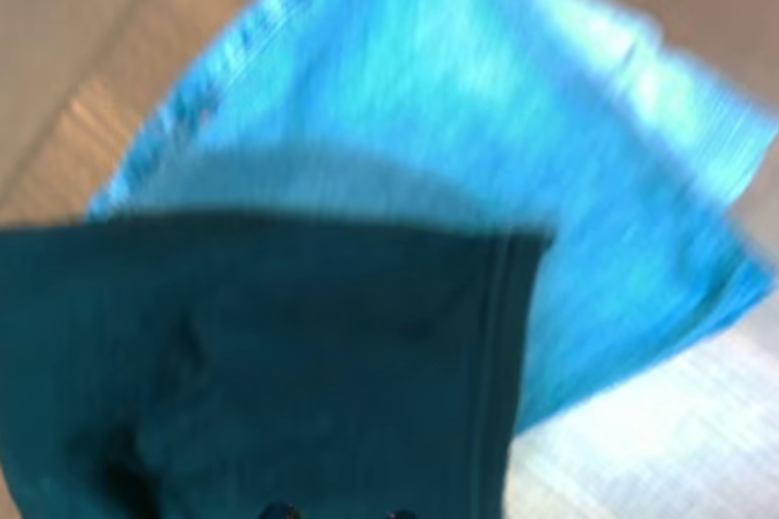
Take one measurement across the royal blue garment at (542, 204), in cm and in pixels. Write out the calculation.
Real size ≈ 28.5 cm
Opposite edges: (217, 44), (749, 306)
Size in pixels = √((749 - 217)² + (306 - 44)²) = 593 px
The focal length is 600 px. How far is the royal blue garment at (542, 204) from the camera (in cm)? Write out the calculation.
Depth = focal length × real size / size in pixels = 600 × 28.5 / 593 = 28.8 cm
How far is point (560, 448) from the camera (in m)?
0.328
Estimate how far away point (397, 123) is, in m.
0.283
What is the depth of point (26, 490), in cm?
22.3
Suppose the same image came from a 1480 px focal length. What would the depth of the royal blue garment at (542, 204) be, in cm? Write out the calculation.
Depth = focal length × real size / size in pixels = 1480 × 28.5 / 593 = 71.1 cm
